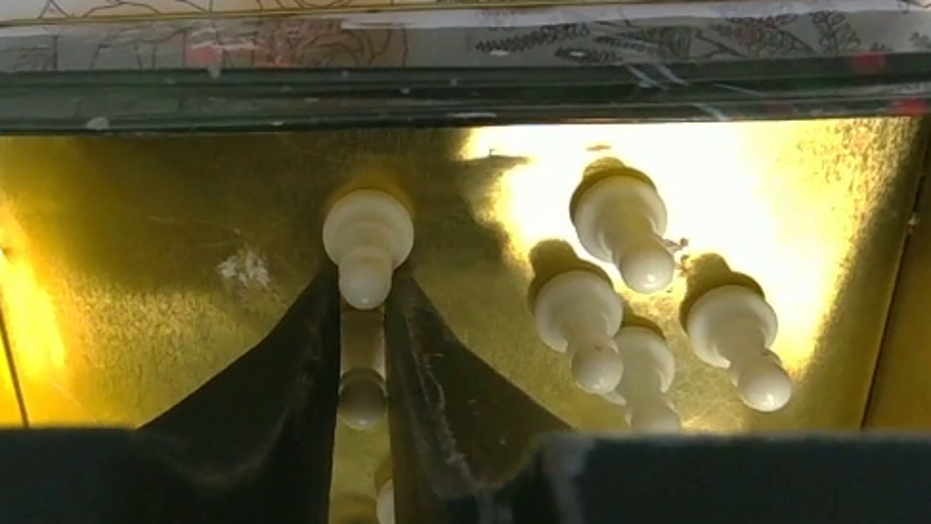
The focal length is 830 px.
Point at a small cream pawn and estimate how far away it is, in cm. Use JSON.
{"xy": [729, 322], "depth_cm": 14.7}
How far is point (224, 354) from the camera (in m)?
0.163
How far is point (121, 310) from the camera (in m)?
0.159
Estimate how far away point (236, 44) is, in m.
0.121
